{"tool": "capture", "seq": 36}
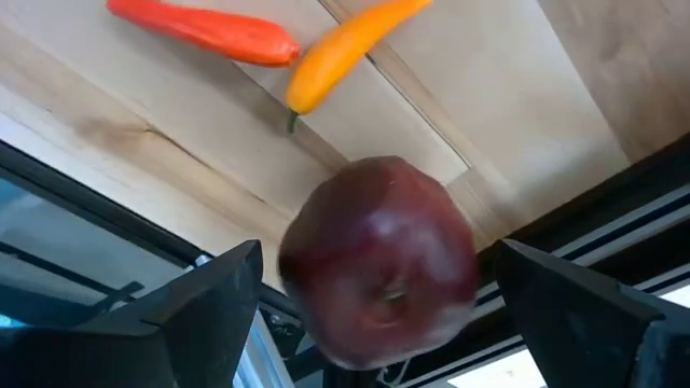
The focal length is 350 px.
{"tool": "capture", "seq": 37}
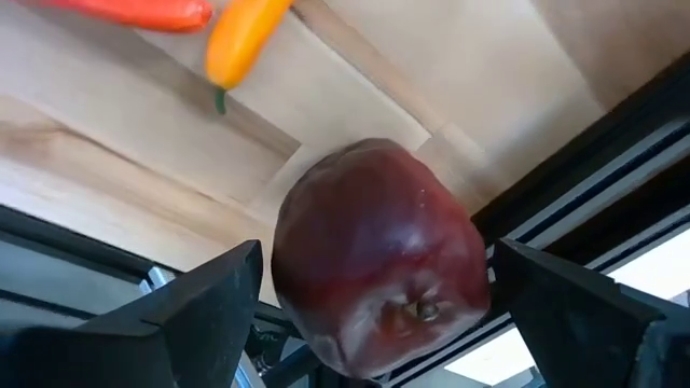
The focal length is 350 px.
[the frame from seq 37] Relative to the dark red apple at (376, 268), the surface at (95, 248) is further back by 6.5 centimeters.
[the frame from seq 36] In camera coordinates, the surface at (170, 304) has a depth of 6.6 centimeters.
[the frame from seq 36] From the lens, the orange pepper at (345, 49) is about 11.1 centimeters away.
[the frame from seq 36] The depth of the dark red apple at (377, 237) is 9.6 centimeters.
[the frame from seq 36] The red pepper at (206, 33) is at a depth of 10.9 centimeters.
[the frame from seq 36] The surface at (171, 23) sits 10.8 centimeters from the camera.
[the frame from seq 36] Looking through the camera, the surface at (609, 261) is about 16.7 centimeters away.
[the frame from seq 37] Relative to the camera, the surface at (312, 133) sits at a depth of 13.3 centimeters.
